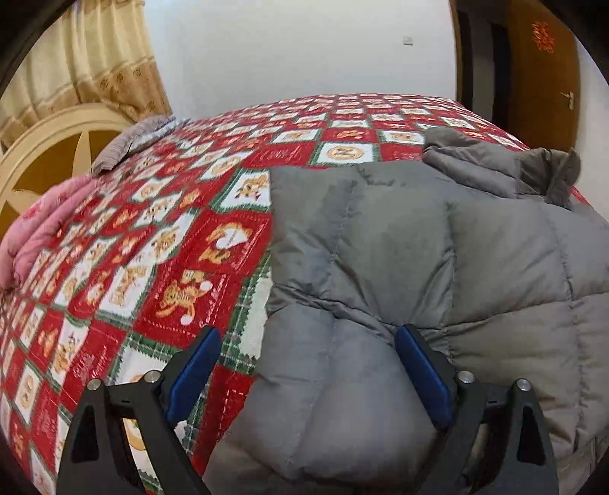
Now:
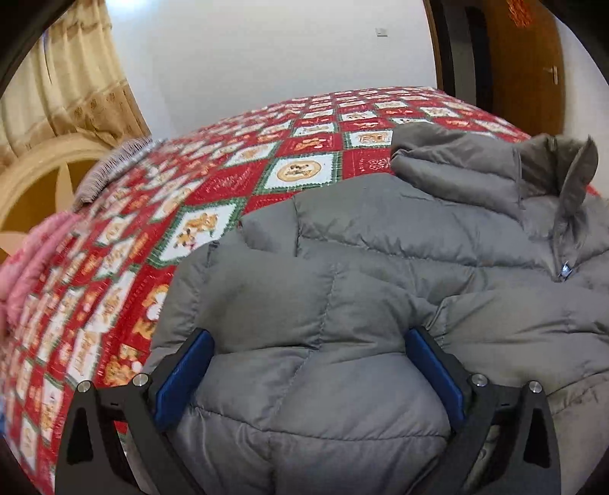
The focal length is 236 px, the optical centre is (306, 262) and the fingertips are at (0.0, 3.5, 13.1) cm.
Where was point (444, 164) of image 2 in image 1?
[464, 160]
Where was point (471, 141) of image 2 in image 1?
[485, 146]
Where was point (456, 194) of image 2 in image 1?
[472, 182]
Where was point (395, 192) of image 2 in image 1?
[430, 174]
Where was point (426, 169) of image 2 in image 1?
[451, 162]
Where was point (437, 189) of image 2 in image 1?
[459, 177]
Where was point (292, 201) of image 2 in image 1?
[355, 168]
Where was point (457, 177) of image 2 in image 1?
[473, 170]
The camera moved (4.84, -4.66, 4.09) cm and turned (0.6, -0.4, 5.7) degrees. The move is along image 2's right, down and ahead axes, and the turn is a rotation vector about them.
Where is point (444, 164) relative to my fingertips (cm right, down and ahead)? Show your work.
Same point in image 1: (464, 160)
Lens distortion: too large to triangulate
Depth by eye ~ 15.4 cm
Right of the camera ~ 11.2 cm
Down from the camera ~ -7.9 cm
Offset = (right, down, depth) - fingertips = (11.2, -7.9, 15.4) - (0.0, 3.5, 13.1) = (11.2, -11.4, 2.3) cm
Would the fingertips close on that exact spot? no
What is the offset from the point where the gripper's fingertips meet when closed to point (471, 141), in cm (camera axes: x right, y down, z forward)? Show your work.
Same point in image 1: (485, 146)
Lens distortion: too large to triangulate
Depth by eye ~ 14.7 cm
Right of the camera ~ 14.5 cm
Down from the camera ~ -10.6 cm
Offset = (right, down, depth) - fingertips = (14.5, -10.6, 14.7) - (0.0, 3.5, 13.1) = (14.5, -14.1, 1.6) cm
Would the fingertips close on that exact spot? no
